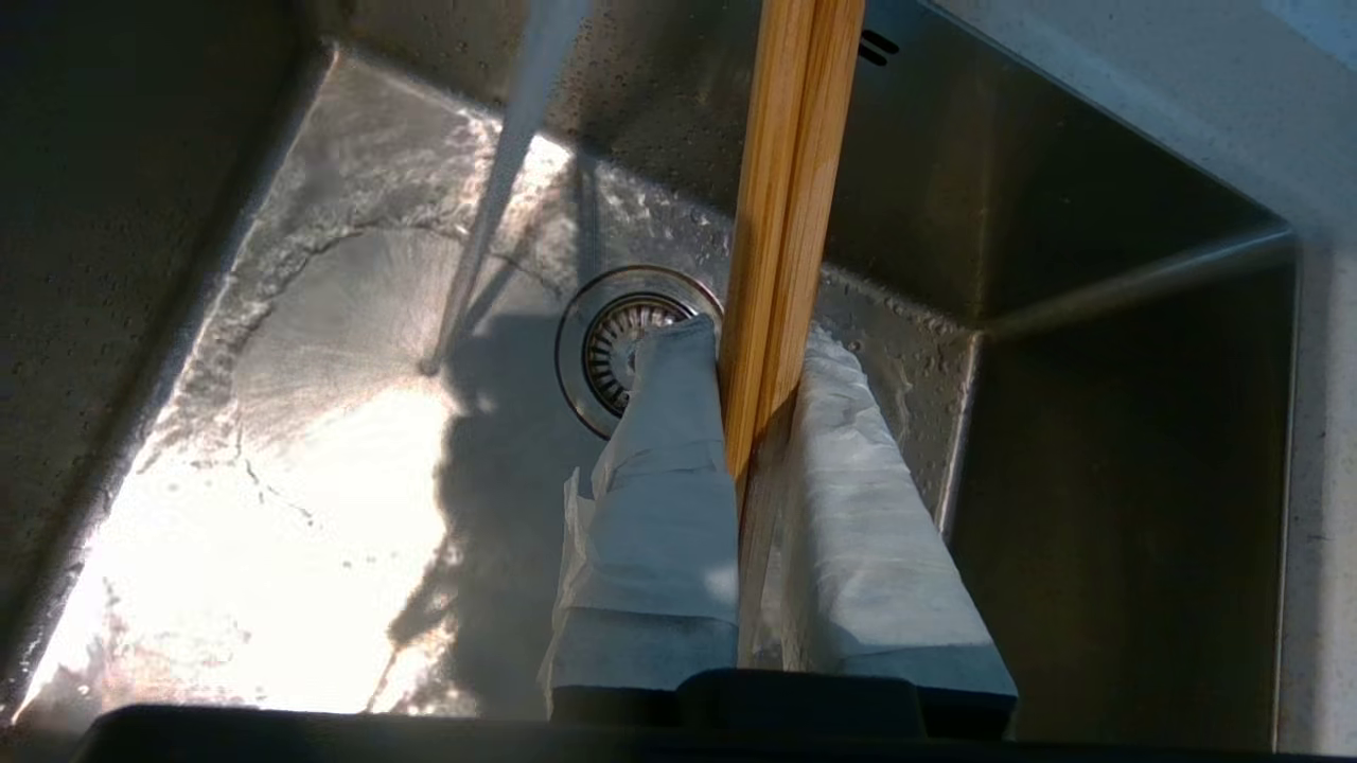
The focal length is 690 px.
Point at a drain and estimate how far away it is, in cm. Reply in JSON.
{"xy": [642, 298], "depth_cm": 45.5}
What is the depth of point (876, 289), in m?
0.506
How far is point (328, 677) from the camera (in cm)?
36.2
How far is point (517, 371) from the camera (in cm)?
42.0
